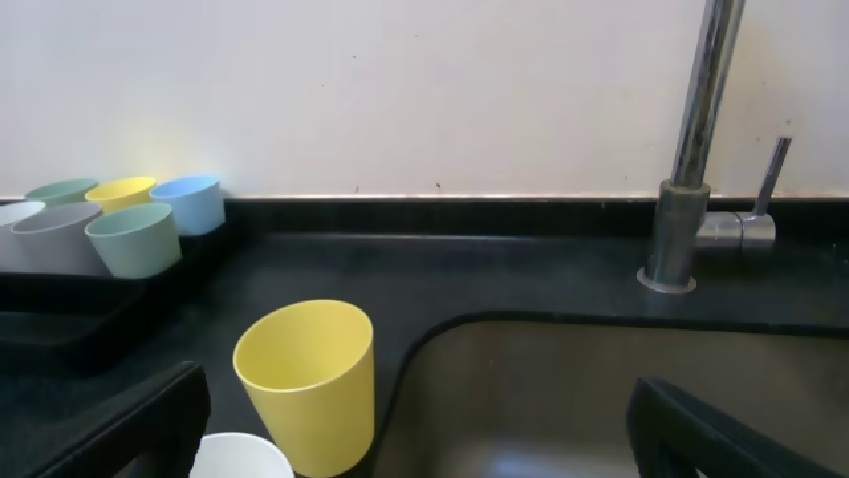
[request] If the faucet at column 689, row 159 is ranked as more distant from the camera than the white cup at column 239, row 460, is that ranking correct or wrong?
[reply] correct
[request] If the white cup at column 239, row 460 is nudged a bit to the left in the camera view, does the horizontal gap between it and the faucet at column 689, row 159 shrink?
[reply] no
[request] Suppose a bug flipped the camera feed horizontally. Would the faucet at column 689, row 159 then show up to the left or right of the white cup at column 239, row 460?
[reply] left
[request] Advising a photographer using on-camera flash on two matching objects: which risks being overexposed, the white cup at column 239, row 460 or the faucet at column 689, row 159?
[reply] the white cup
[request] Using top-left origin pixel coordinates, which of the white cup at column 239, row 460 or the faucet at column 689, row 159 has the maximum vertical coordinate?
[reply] the white cup
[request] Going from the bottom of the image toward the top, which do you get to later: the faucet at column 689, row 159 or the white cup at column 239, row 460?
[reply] the faucet
